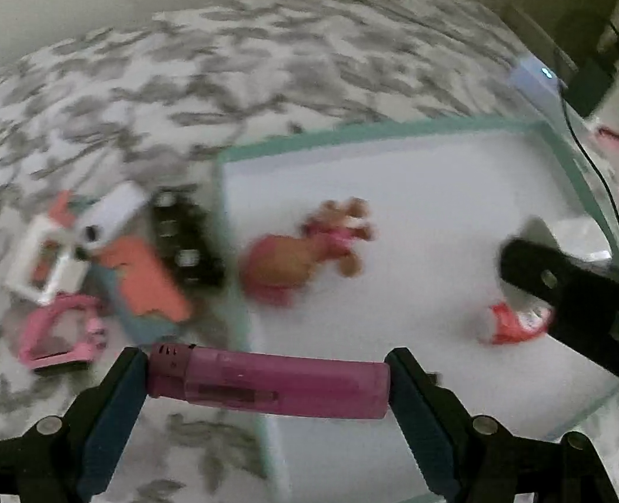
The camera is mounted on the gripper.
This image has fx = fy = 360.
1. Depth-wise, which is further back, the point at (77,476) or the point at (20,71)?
The point at (20,71).
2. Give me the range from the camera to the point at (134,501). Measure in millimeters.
156 millimetres.
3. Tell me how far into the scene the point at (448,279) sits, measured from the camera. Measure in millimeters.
226 millimetres.
